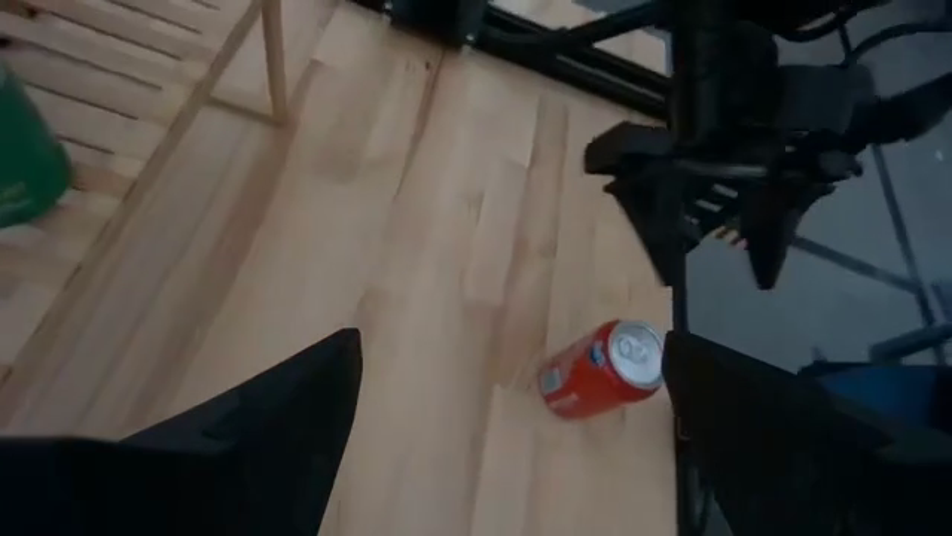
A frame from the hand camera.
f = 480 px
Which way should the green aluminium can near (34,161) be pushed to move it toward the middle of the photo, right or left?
right
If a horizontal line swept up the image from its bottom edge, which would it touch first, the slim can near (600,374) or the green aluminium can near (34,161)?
the slim can
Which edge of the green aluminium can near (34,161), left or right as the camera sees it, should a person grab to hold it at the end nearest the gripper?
right
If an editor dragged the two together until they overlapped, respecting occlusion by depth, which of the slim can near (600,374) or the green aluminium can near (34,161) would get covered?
the slim can
